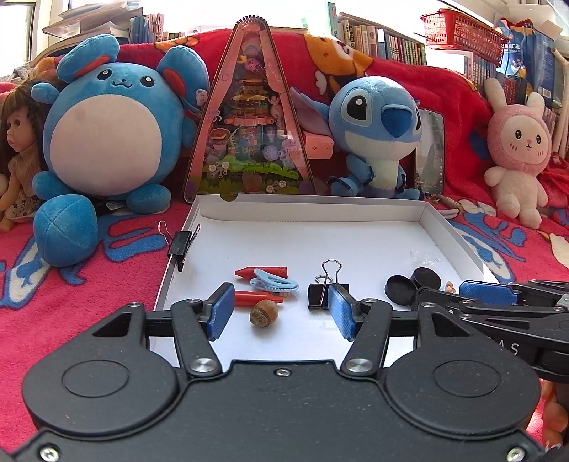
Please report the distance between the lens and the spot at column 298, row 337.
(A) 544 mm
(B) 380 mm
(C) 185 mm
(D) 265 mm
(C) 185 mm

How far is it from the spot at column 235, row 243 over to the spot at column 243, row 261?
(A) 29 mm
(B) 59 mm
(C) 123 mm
(A) 29 mm

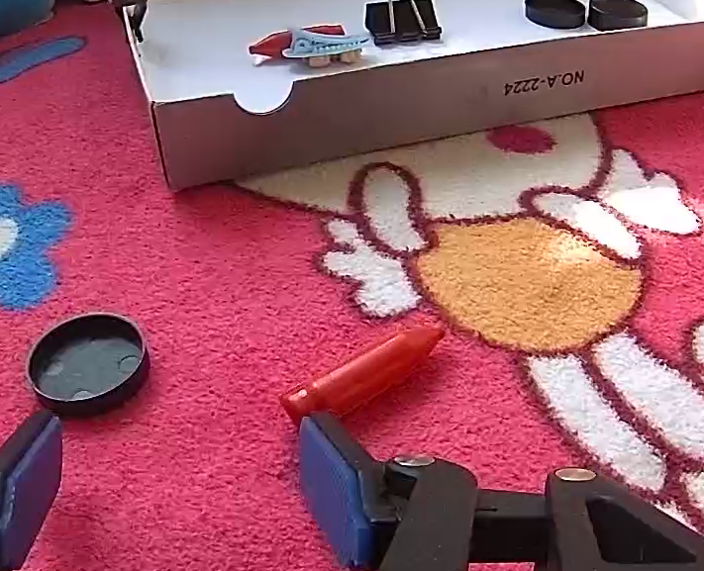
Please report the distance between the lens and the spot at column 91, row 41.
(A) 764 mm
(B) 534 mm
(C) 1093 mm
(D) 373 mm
(D) 373 mm

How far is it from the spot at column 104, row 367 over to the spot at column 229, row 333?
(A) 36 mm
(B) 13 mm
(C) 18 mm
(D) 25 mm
(A) 36 mm

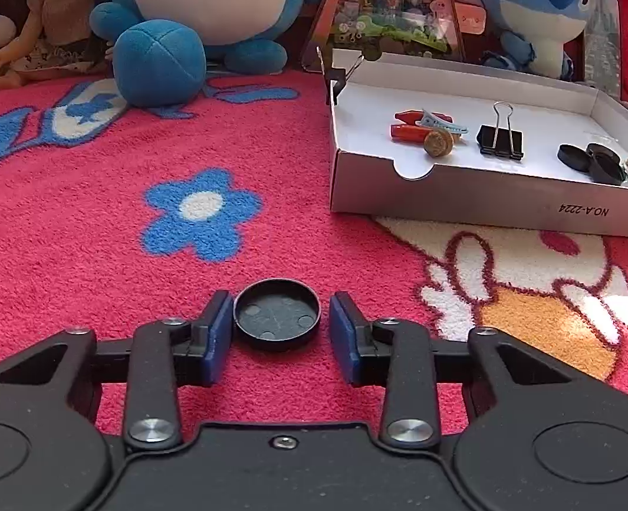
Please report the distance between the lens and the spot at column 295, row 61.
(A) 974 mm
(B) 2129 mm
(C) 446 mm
(C) 446 mm

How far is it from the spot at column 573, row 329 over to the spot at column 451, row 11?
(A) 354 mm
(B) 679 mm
(A) 354 mm

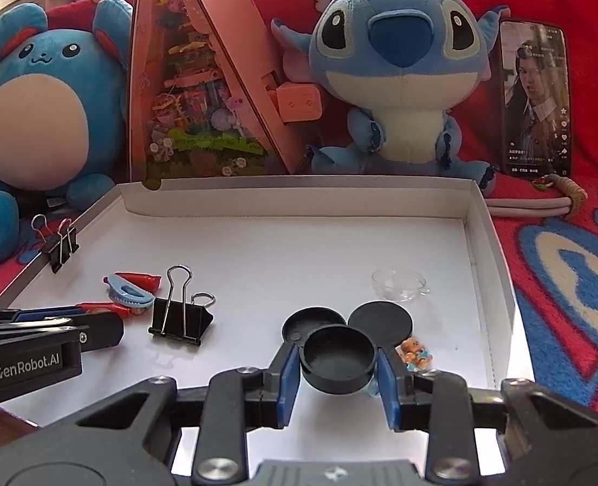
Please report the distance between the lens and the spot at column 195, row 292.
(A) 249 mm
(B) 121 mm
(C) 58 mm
(A) 249 mm

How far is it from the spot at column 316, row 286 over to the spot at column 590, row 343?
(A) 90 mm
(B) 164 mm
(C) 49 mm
(B) 164 mm

